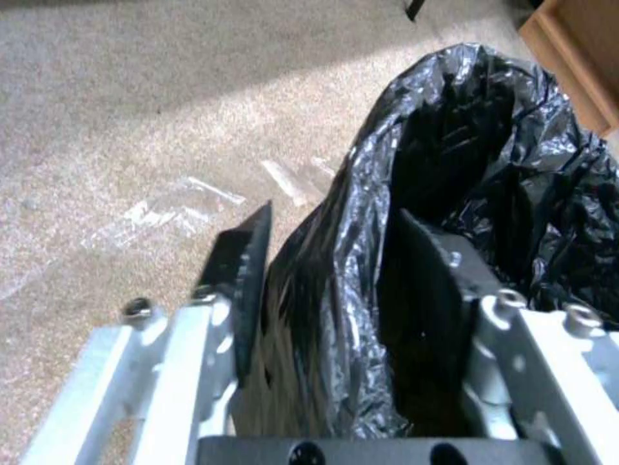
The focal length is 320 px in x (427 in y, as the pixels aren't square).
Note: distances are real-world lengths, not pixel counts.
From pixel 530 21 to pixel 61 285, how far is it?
1255 millimetres

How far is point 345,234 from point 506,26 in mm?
1024

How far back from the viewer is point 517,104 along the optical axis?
170mm

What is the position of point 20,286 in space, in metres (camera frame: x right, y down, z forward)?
(-0.281, 0.039, 0.307)

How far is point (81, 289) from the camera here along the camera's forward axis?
1.076 feet

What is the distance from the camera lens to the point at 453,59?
15.8 cm

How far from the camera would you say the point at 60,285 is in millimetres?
322

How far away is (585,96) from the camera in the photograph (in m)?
0.98

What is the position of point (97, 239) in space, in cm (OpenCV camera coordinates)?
(-23.4, 0.5, 35.0)

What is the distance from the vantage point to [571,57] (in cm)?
100.8

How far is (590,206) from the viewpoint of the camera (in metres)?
0.18

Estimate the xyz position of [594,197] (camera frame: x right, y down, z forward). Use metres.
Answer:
(0.162, -0.015, 0.177)

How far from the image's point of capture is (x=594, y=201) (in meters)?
0.18

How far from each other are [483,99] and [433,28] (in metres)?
0.65

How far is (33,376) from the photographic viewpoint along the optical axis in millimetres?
290
